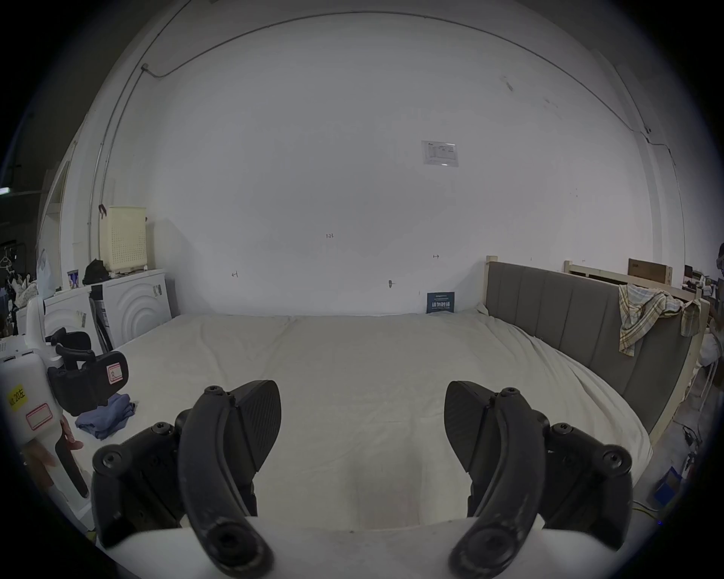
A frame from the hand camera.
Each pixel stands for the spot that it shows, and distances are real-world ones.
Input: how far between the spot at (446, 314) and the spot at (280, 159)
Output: 135.4 cm.
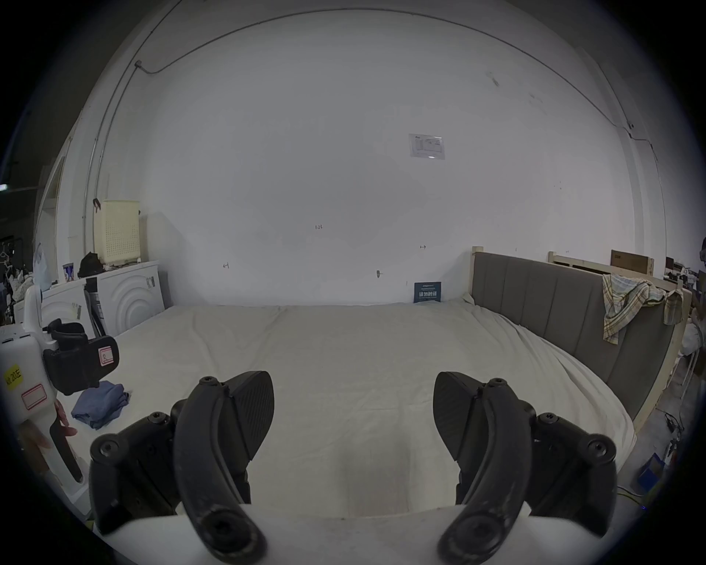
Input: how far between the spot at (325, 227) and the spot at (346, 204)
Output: 17.9 cm.
